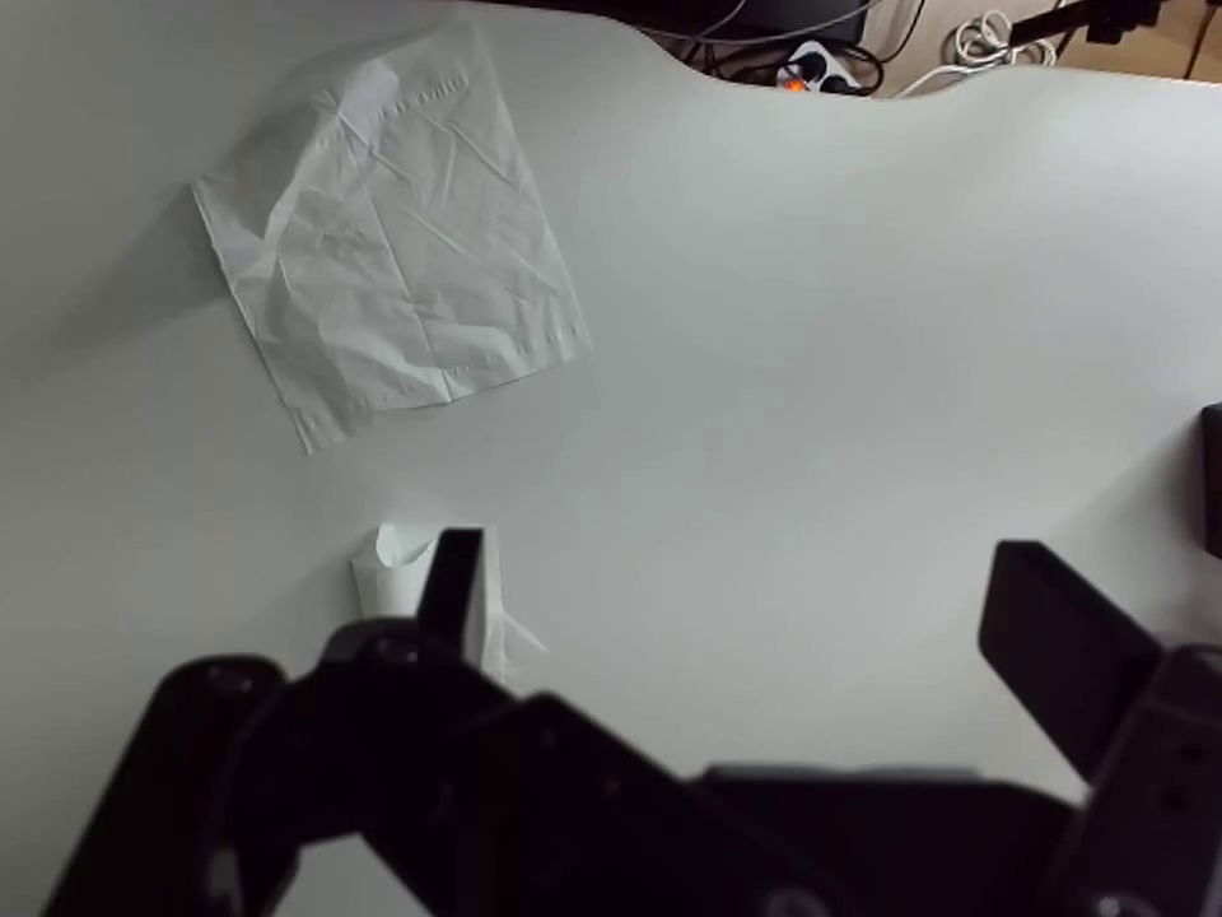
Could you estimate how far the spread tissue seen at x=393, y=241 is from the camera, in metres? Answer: Roughly 0.597 metres.
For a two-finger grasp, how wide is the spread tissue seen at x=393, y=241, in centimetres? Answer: Roughly 20.6 centimetres.
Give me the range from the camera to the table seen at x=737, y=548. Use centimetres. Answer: Roughly 67.8 centimetres.
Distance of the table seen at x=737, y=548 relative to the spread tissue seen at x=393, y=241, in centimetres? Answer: Roughly 32.1 centimetres.
